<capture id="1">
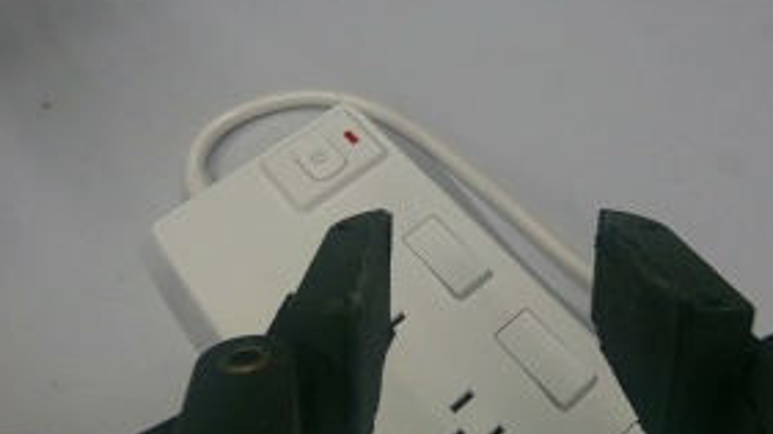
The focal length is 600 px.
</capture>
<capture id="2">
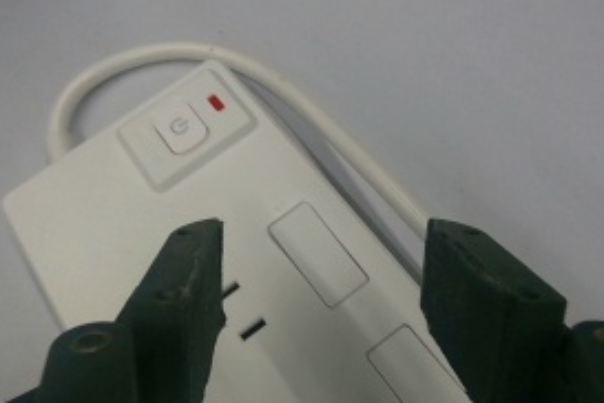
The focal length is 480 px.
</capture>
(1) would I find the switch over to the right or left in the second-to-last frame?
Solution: Right
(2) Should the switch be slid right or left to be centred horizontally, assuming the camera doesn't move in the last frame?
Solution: Right
